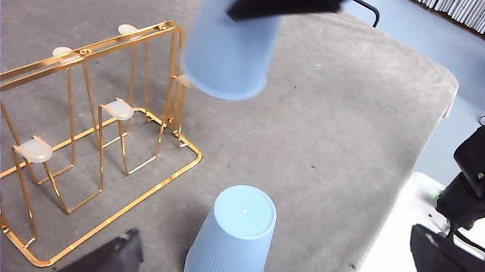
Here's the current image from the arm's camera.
<question>Sideways adjustment for the lifted cup seen at (228, 28)? Use mm. Answer in a sentence.</question>
<answer>The left/right gap between the gripper fingers and the lifted cup seen at (228, 28) measures 40 millimeters left.</answer>
<question>Sideways adjustment for the stand seen at (119, 110)? Use mm. Answer in a sentence.</question>
<answer>The left/right gap between the gripper fingers and the stand seen at (119, 110) measures 147 millimeters left.</answer>
<question>Which vertical way does the arm shift, in its camera's picture, to aim straight at the lifted cup seen at (228, 28)? Answer in a sentence.</question>
<answer>In this camera frame, the fingers aim at the lifted cup seen at (228, 28) once they move up.</answer>
<question>From the fingertips, how far forward (along the gripper axis) is the lifted cup seen at (228, 28)? Use mm. Answer in a sentence.</question>
<answer>Along the tool axis, the lifted cup seen at (228, 28) sits beyond the tool tip by 214 millimeters.</answer>
